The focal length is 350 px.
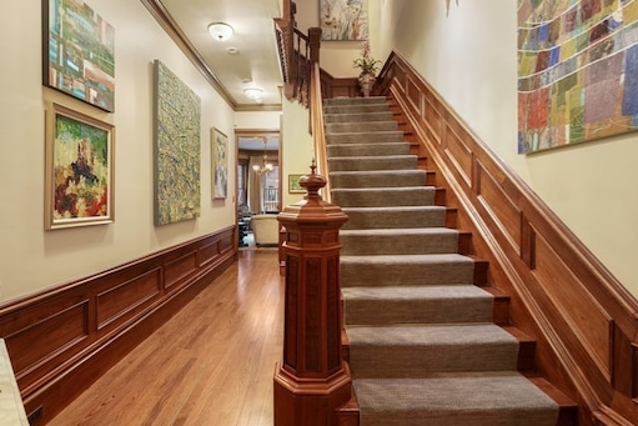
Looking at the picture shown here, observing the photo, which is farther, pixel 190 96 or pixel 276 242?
pixel 276 242

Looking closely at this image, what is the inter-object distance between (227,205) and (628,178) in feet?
16.9

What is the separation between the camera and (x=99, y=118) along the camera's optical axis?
2.15m

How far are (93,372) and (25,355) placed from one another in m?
0.52

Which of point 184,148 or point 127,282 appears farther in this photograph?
point 184,148

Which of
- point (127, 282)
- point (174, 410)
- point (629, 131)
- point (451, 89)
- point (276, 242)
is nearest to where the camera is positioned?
point (629, 131)

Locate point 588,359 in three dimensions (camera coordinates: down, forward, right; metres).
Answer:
(0.65, 1.60, 1.20)

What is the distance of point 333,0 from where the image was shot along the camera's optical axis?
22.6ft

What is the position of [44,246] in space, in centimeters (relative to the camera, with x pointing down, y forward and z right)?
(17, 175, -140)

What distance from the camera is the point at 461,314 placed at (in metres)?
2.13

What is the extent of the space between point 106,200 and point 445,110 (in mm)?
2912

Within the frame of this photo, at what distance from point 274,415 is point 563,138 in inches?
77.4

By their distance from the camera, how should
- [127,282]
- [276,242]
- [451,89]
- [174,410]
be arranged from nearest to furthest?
[174,410] < [127,282] < [451,89] < [276,242]

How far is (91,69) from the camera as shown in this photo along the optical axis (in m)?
2.02

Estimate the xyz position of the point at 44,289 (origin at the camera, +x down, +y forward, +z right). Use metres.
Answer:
(0.38, 1.76, -1.40)

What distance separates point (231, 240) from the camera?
19.7 feet

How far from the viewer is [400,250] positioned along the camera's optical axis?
264cm

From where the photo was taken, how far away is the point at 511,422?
1.61m

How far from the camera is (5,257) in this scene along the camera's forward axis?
1.53 meters

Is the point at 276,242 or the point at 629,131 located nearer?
the point at 629,131

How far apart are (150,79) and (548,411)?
3.41 meters

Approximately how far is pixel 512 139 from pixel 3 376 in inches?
104

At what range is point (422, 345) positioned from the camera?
1.88m
